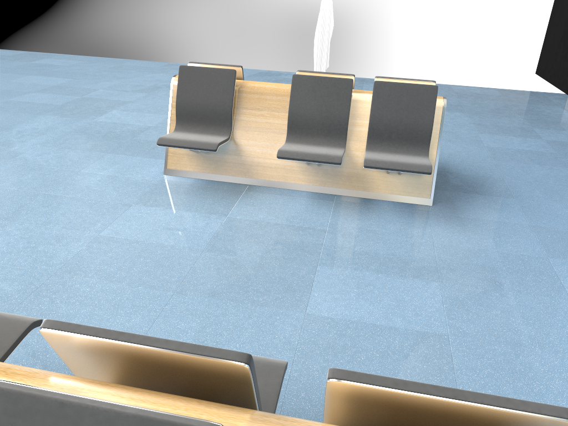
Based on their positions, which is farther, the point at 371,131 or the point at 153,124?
the point at 153,124

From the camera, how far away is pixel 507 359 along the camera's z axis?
237cm

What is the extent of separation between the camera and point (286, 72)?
898 centimetres

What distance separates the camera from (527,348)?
2442 mm

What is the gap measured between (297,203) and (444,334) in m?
1.68

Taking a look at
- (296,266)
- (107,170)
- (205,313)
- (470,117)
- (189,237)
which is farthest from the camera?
(470,117)

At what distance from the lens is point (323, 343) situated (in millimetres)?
2411

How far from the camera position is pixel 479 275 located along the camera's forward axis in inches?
119

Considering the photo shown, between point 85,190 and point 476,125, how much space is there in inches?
186

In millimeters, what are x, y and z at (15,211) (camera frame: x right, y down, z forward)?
(-1933, -10, 3537)

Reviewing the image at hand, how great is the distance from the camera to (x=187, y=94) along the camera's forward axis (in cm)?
411

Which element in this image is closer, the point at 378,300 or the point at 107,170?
the point at 378,300

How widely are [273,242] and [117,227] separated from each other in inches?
42.8

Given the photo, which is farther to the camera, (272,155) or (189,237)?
(272,155)

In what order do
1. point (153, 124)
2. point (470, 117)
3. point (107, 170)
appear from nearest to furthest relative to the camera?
1. point (107, 170)
2. point (153, 124)
3. point (470, 117)

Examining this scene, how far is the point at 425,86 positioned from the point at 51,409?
11.6 ft

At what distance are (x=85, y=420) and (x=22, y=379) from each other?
286 mm

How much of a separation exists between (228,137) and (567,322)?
2.73 m

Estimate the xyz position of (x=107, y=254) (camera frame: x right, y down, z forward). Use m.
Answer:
(-1.10, 0.26, 3.06)

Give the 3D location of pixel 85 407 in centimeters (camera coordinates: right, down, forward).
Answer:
(-36, 36, 90)

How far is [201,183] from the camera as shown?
4.14 m

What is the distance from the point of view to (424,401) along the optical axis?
38.8 inches

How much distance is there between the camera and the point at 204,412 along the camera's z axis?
1032 millimetres
